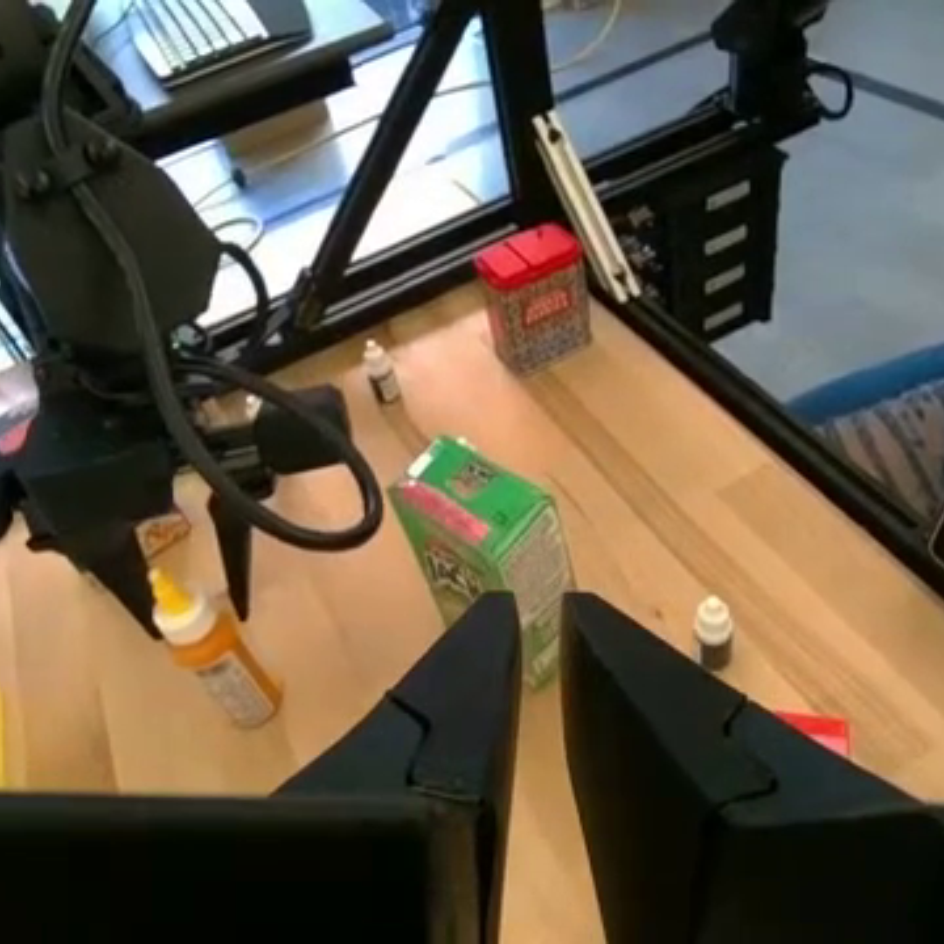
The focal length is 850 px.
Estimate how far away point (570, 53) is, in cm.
278.7
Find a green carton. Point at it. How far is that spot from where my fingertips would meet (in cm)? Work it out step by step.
Where the fingertips would meet: at (532, 629), depth: about 11.0 cm
Green carton: at (478, 515), depth: about 36.8 cm
Forward = object depth - fingertip depth = 36.8 - 11.0 = 25.8 cm
Right of the fingertips: about 0.1 cm
Down from the fingertips: about -0.4 cm
Distance = sqrt(forward^2 + right^2 + down^2) = sqrt(25.8^2 + 0.1^2 + (-0.4)^2) = 25.8 cm
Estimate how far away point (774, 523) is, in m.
0.483
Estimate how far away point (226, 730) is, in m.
0.464
